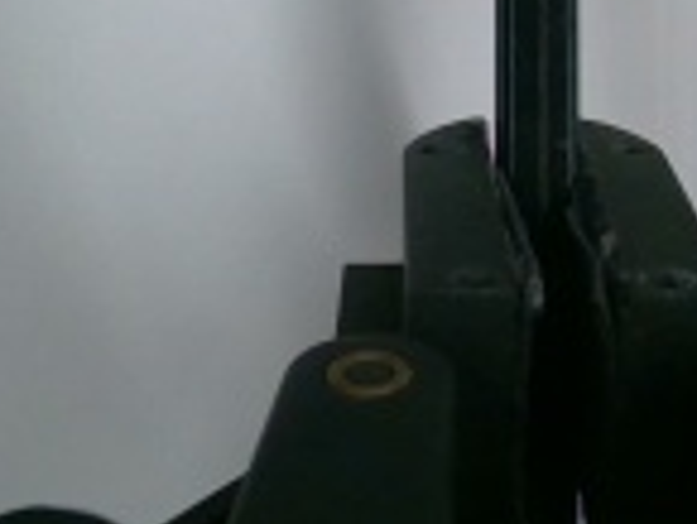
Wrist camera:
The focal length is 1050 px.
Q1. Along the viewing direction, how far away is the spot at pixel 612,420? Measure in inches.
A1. approximately 3.1 in

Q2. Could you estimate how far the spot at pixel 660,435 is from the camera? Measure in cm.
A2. approximately 7.8 cm

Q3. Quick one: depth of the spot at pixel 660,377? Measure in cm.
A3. approximately 7.7 cm

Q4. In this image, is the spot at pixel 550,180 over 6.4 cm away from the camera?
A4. yes

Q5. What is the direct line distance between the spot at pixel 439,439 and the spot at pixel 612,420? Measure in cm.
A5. approximately 1.8 cm

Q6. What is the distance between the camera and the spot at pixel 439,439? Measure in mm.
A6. approximately 67 mm

